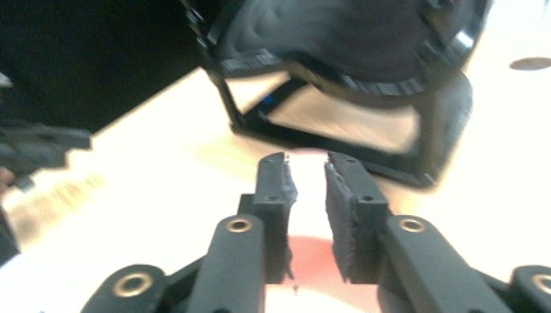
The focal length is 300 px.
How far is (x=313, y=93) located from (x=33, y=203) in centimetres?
42.6

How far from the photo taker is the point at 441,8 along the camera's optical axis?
0.579 feet

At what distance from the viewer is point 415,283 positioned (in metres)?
0.055

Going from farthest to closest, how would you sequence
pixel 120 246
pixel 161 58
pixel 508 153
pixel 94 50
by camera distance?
pixel 161 58, pixel 94 50, pixel 120 246, pixel 508 153

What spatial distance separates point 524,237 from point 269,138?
25.5cm

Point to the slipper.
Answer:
(309, 261)

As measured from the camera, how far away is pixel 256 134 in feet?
1.244

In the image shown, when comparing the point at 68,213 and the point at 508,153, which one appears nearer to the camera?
the point at 508,153

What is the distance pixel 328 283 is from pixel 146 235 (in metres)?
0.197

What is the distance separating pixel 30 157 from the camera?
34.3 centimetres

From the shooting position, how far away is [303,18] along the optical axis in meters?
0.312

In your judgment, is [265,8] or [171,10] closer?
[265,8]

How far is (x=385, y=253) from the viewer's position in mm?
73

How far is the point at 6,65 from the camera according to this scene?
0.967 m

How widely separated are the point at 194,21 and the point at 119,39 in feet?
3.185

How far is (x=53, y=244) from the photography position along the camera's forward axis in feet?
1.124

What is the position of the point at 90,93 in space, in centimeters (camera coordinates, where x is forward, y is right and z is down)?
(114.0, -70.1, -24.0)

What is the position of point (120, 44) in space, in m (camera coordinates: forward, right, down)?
(1.146, -0.589, -0.424)
